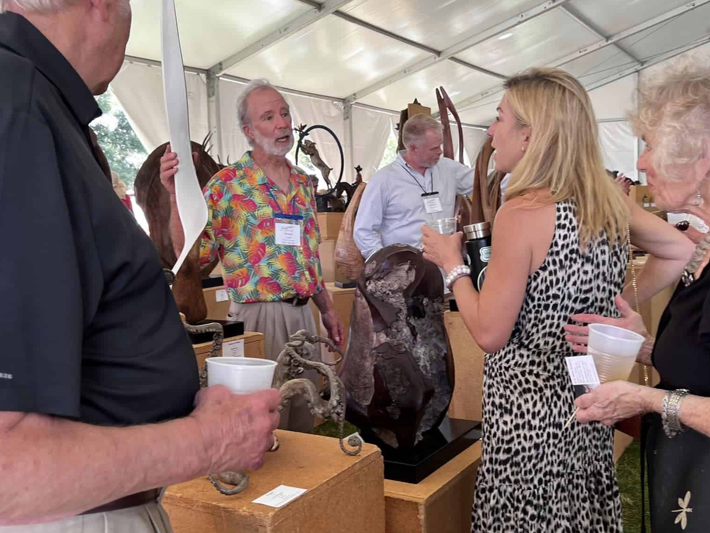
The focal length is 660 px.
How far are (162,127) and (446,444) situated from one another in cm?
607

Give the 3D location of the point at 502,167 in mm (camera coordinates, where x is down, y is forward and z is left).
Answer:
(-265, 1741, -393)

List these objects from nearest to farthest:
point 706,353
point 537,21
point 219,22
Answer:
point 706,353, point 219,22, point 537,21

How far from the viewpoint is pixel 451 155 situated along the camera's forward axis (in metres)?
4.15

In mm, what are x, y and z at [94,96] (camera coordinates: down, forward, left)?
(-228, 875, 350)

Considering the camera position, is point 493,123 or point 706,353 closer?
point 706,353

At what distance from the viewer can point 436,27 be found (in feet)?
27.5

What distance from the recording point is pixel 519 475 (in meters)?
1.57

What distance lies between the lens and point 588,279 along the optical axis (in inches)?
61.1

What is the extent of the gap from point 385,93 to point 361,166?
128 cm

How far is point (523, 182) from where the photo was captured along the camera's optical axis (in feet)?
5.08

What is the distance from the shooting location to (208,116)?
24.7ft

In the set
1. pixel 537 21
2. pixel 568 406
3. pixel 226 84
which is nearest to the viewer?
pixel 568 406

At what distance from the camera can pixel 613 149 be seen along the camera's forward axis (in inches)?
557

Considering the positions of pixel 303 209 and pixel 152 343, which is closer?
pixel 152 343

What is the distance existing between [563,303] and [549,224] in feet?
0.63

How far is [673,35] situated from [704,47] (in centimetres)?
144

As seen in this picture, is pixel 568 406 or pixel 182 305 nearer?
pixel 568 406

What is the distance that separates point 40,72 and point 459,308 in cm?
110

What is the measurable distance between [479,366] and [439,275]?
122 cm

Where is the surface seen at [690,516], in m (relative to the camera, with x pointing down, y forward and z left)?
(0.42, 1.13, -0.57)

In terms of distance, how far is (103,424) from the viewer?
768 millimetres

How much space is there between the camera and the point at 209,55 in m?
7.17
